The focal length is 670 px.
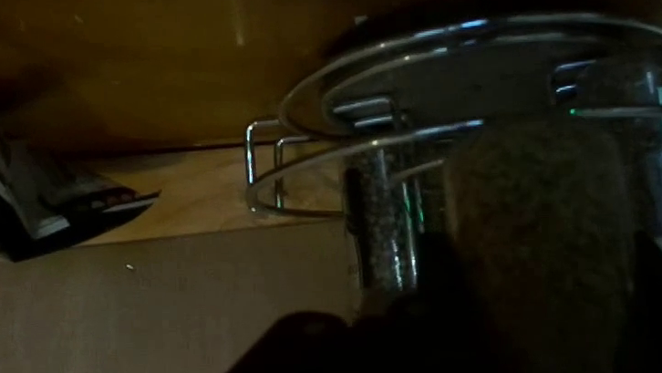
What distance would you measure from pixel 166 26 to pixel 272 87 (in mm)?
65

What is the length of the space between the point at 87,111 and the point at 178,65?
0.062 metres

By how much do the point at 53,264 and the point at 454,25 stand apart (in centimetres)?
23.0

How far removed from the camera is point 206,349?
328 mm

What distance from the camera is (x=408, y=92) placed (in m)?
0.222

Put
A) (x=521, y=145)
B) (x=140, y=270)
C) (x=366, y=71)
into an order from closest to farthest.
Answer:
1. (x=521, y=145)
2. (x=366, y=71)
3. (x=140, y=270)

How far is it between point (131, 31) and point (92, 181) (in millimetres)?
95

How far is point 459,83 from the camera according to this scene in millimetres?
215

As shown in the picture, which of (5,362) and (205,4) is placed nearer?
(205,4)

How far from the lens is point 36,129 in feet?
0.989

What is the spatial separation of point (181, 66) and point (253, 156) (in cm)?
9.3

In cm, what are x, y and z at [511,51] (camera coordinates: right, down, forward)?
(5.5, -4.2, 20.1)

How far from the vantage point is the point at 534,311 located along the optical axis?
0.135 m

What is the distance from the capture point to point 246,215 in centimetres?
33.6

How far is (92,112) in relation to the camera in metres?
0.286

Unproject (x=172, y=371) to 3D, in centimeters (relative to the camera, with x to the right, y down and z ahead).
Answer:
(-7.3, 8.7, 32.6)

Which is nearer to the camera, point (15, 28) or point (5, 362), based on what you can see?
point (15, 28)

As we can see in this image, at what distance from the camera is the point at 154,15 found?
202 mm

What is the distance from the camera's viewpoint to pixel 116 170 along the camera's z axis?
33.8 centimetres

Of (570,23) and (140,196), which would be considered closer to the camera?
(570,23)

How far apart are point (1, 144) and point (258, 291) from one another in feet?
0.455

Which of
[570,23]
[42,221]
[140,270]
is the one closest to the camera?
[570,23]

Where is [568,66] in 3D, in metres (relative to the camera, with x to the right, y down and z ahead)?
(0.076, -0.038, 0.206)
